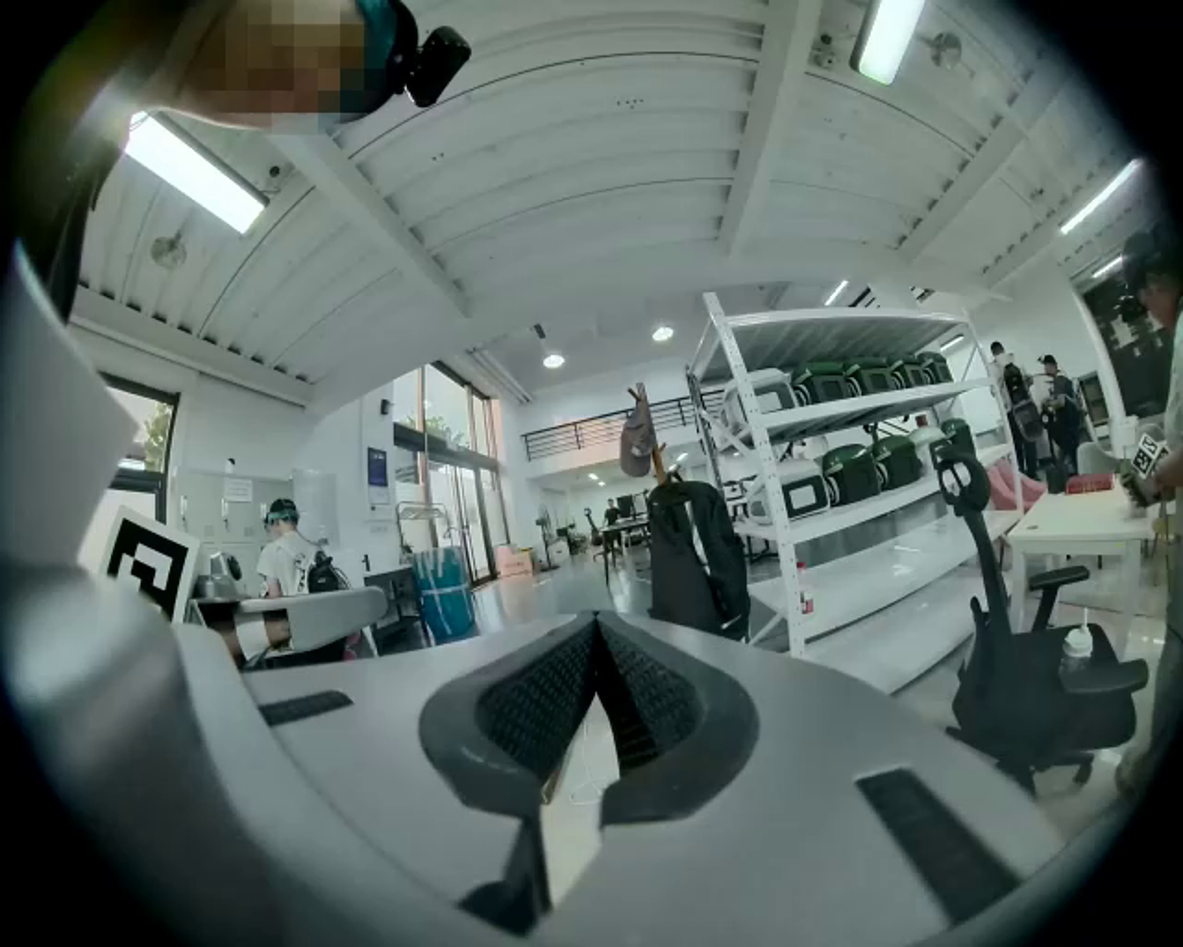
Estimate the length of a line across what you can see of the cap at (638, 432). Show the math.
Real size: about 28.3 cm
Endpoints: (635, 476), (641, 402)
Size in the image = sqrt((641 - 635)^2 + (476 - 402)^2) = 74 px
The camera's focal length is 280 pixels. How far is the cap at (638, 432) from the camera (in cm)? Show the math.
Depth = focal length * real size / size in the image = 280 * 28.3 / 74 = 107.1 cm
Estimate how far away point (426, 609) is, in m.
2.42
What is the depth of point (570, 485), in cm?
592.8
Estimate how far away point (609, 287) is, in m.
1.70
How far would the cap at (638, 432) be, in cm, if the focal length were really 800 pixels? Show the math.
Depth = focal length * real size / size in the image = 800 * 28.3 / 74 = 305.9 cm
